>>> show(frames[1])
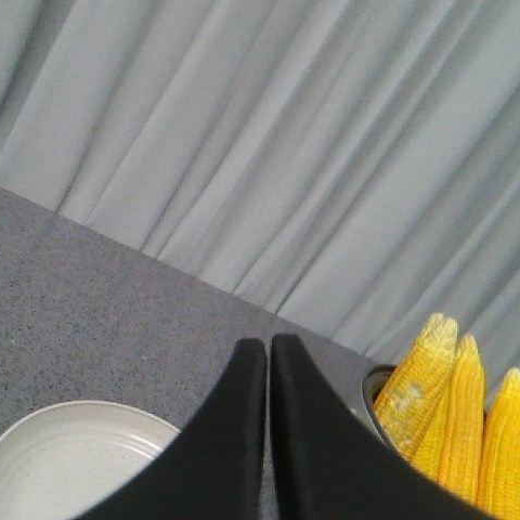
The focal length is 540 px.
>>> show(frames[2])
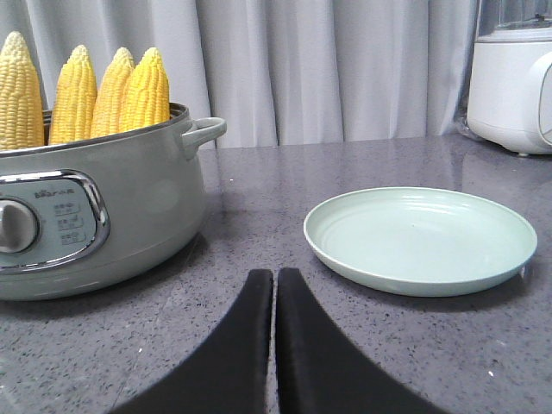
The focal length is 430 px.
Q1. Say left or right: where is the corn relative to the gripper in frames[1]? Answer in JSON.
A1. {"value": "right"}

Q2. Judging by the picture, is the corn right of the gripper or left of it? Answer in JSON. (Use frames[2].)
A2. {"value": "left"}

